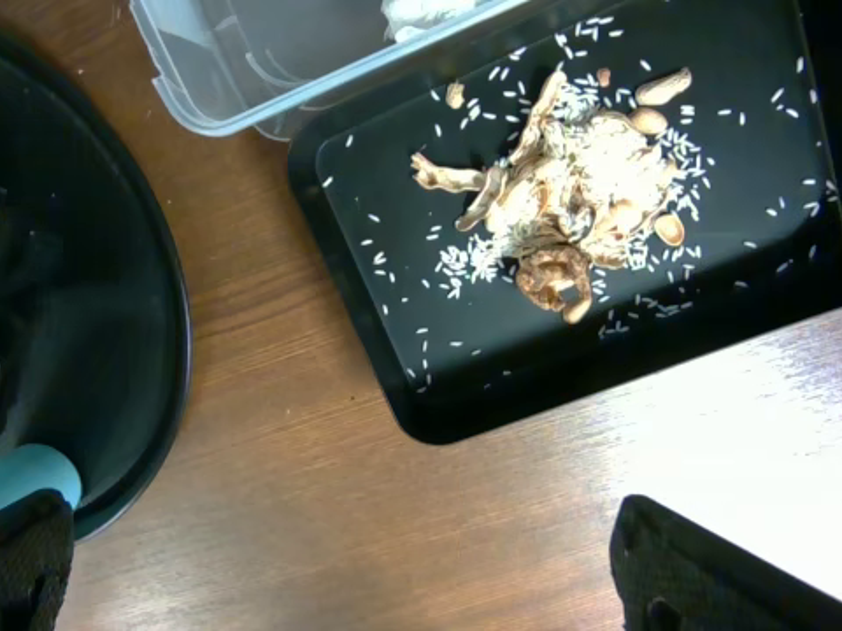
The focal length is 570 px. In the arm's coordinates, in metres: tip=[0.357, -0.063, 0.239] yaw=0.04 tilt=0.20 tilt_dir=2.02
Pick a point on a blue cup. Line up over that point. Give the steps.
Blue cup: pixel (34, 467)
Going straight down, the gripper lands at: (375, 273)
Offset right in the picture: about -0.210 m
Offset up in the picture: about -0.124 m
Picture right, in the arm's axes = (cos(yaw), sin(yaw)) = (cos(0.04), sin(0.04)) = (0.999, 0.040)
Picture up, in the arm's axes = (-sin(yaw), cos(yaw)) = (-0.040, 0.999)
Move = offset right * picture right + offset up * picture up = -0.210 * (0.999, 0.040) + (-0.124) * (-0.040, 0.999) = (-0.205, -0.132) m
Target = tip + move = (0.357, -0.063) + (-0.205, -0.132) = (0.152, -0.195) m
Length of the move = sqrt((-0.205)^2 + (-0.132)^2) = 0.244 m
Lined up before the move (within 0.02 m)? 0.244 >= 0.02, so no
